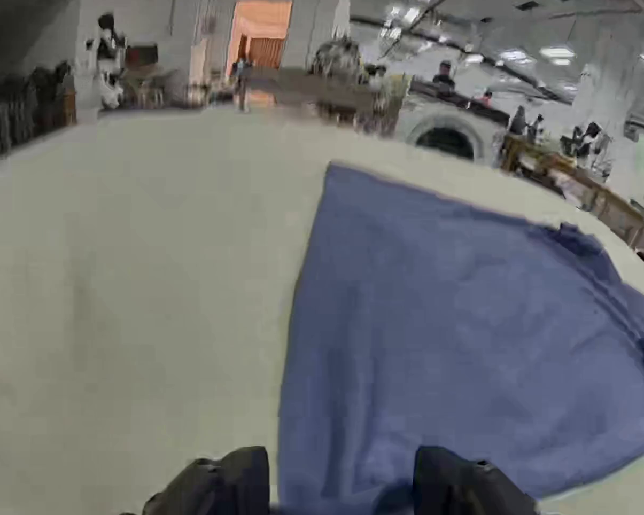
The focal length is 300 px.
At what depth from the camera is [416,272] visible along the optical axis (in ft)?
0.916

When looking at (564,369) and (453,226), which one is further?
(453,226)

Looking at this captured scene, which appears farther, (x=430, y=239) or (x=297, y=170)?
(x=297, y=170)

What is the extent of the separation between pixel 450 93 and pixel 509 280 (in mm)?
1415

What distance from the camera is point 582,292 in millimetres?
336

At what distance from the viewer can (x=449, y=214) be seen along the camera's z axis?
43.5 centimetres

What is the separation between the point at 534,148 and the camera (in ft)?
4.652

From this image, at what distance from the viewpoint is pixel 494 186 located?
2.552ft

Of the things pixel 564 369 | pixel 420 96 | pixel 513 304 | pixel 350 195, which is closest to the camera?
pixel 564 369

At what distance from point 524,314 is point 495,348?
82 mm

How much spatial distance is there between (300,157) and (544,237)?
46.4cm

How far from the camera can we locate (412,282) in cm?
26.5

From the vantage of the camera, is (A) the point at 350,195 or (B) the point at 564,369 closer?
(B) the point at 564,369

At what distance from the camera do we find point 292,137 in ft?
2.243

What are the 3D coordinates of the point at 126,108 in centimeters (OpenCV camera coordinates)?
(-224.9, -184.4, 287.3)

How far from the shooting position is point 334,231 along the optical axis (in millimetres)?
308

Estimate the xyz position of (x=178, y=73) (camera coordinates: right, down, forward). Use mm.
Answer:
(-2650, -3562, 4753)

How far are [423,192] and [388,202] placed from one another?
0.366 ft

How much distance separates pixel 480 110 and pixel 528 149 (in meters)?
0.392

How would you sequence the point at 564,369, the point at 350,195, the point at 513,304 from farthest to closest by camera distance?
1. the point at 350,195
2. the point at 513,304
3. the point at 564,369

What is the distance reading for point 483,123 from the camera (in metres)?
1.385

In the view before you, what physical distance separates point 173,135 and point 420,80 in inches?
50.38

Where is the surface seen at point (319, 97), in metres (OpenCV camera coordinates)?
(-0.023, -0.885, 1.552)
